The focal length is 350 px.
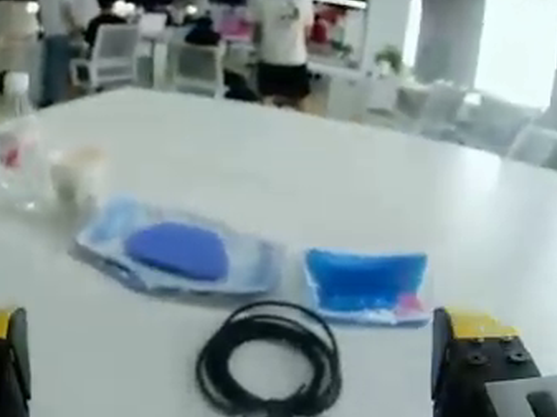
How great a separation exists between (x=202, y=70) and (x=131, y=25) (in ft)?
2.917

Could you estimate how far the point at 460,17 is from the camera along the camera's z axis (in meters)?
4.090

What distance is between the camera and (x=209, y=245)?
37.3cm

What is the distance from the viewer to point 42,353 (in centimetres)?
21.3

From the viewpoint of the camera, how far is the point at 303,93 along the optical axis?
2.831 meters

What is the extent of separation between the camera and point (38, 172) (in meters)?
0.372

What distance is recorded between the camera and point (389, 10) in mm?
4818

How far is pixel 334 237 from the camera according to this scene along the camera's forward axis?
18.06 inches

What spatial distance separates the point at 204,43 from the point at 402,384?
271.1cm

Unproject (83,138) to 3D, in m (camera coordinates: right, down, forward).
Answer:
(-0.400, -0.138, 0.632)

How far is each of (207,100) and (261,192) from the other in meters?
0.701

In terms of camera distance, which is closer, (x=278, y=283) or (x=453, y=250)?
(x=278, y=283)

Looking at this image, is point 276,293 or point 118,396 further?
point 276,293

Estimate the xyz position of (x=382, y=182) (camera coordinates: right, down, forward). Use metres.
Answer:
(0.204, -0.045, 0.663)

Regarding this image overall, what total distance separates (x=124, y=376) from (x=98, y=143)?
538 millimetres

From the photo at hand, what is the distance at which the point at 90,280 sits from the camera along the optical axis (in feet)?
0.994

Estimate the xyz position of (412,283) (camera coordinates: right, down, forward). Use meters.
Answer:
(0.144, 0.083, 0.351)

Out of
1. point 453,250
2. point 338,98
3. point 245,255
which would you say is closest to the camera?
point 245,255

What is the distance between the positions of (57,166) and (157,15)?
3.492 m

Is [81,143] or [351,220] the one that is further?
[81,143]

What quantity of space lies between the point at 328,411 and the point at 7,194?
1.578ft

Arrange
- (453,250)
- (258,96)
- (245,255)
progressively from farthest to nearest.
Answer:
1. (258,96)
2. (453,250)
3. (245,255)

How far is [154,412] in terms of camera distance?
0.667 feet
